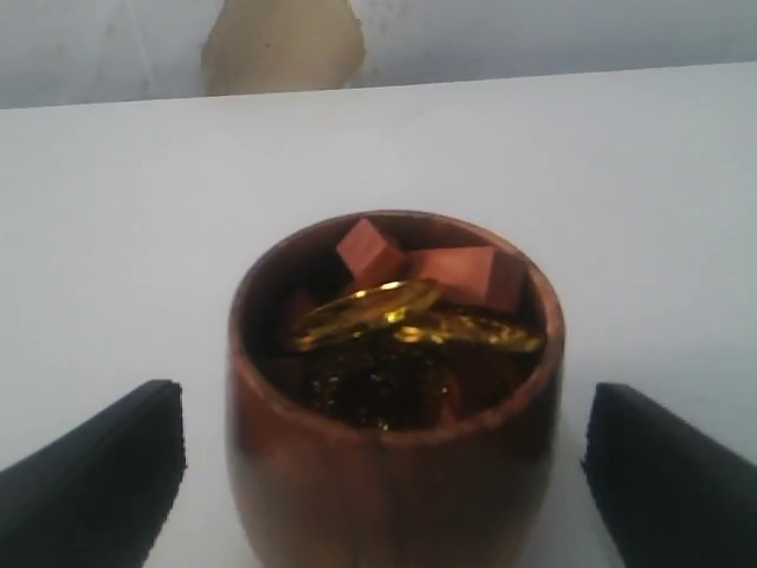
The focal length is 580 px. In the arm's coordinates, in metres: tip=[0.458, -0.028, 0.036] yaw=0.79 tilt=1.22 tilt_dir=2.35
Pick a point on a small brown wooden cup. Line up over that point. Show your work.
Small brown wooden cup: at (396, 475)
Where the gripper would land: (376, 538)
Offset right in the picture ≈ 0.001 m
Offset up in the picture ≈ -0.022 m (as if seen from straight overhead; perspective puts the point's pixel above the landing spot)
Picture right, in the arm's axes = (cos(yaw), sin(yaw)) = (cos(0.79), sin(0.79)) = (0.704, 0.710)
Picture up, in the arm's axes = (-sin(yaw), cos(yaw)) = (-0.710, 0.704)
Move = offset right × picture right + offset up × picture up = 0.001 × (0.704, 0.710) + (-0.022) × (-0.710, 0.704) = (0.016, -0.015) m
New position = tip + move = (0.458, -0.028) + (0.016, -0.015) = (0.474, -0.043) m
Length of the move = √(0.016² + (-0.015)²) = 0.022 m
Lined up before moving (within 0.02 m)? 0.022 ≥ 0.02, so no
